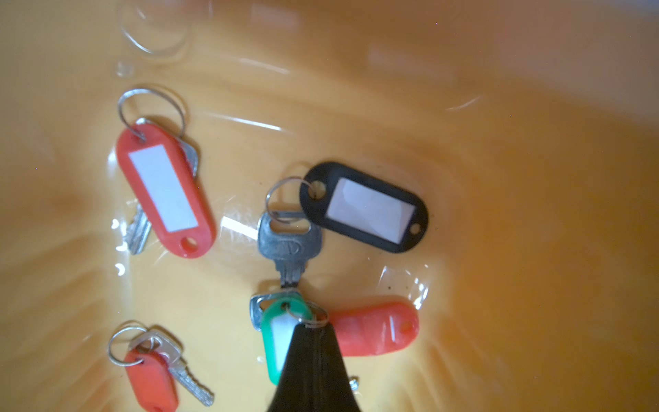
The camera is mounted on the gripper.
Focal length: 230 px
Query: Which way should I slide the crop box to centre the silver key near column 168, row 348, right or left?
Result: Left
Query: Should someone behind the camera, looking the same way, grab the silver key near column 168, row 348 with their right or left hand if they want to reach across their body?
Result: Right
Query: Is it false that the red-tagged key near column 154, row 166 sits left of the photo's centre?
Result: No
